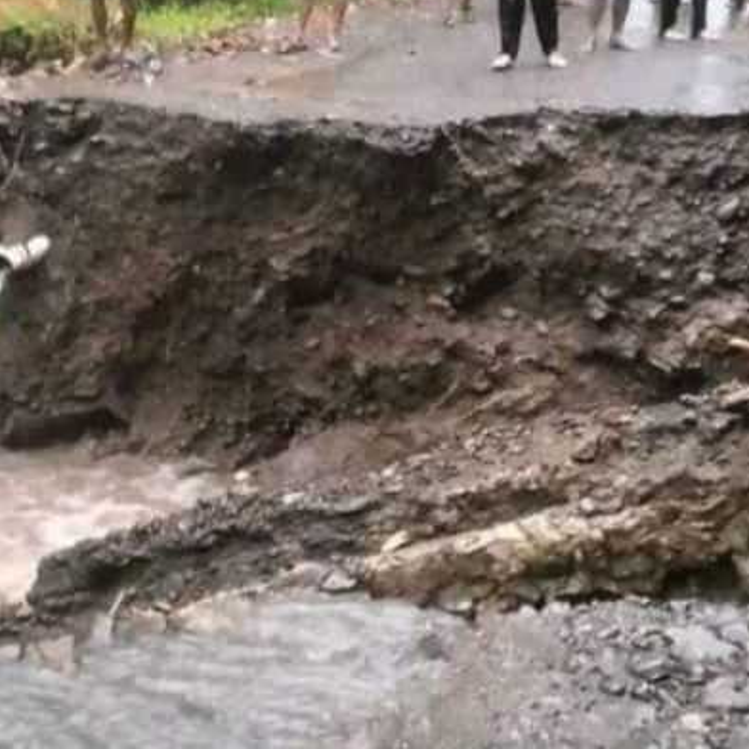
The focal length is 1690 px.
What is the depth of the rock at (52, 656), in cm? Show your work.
Opposite edges: (29, 651), (76, 651)
Actual span ≈ 20.2 cm
Span in the image = 76 - 29 = 47 px
Depth = focal length × actual span / span in the image = 1690 × 20.2 / 47 = 726.3 cm
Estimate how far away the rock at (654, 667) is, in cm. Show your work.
Opposite edges: (632, 671), (683, 667)
Actual span ≈ 19.2 cm
Span in the image = √((683 - 632)² + (671 - 667)²) = 51 px
Depth = focal length × actual span / span in the image = 1690 × 19.2 / 51 = 636.2 cm
